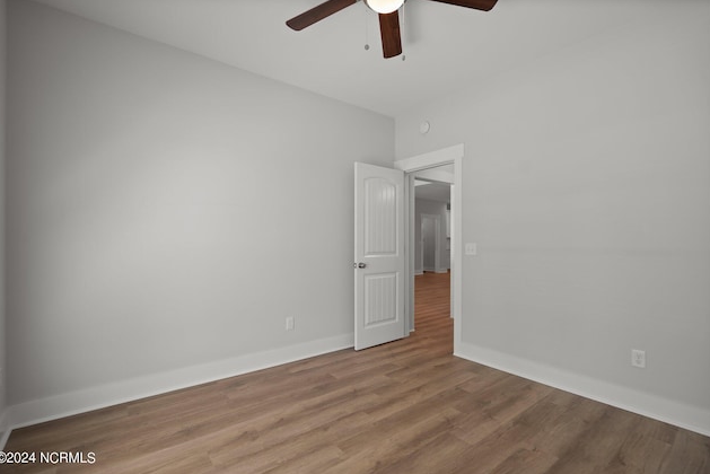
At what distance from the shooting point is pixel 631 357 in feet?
7.68

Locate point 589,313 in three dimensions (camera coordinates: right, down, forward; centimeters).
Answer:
(182, 59, 254)

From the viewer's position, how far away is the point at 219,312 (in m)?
2.90

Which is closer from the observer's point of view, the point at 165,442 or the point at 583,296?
the point at 165,442

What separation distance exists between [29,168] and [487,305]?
12.4 feet

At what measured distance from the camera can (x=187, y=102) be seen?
9.10 feet

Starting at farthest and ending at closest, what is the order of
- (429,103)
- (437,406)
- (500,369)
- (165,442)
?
(429,103) → (500,369) → (437,406) → (165,442)

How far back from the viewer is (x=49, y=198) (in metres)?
2.24

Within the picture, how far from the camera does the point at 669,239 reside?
2183 millimetres

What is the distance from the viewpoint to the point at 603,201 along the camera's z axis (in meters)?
2.48

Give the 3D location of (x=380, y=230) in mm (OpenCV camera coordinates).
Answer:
(302, -71, 3822)

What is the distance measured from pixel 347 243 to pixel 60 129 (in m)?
2.57

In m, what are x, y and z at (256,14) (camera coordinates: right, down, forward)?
(-0.69, -1.57, 2.33)

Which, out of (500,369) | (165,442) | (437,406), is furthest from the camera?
(500,369)

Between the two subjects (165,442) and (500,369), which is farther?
(500,369)

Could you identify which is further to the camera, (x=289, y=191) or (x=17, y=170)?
(x=289, y=191)

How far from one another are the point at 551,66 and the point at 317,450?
3363 millimetres

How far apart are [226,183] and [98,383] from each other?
1782mm

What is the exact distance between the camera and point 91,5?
2235mm

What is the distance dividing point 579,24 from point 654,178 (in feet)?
4.03

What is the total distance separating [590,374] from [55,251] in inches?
157

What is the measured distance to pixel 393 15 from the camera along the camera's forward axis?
6.42 feet

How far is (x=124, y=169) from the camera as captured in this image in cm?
249
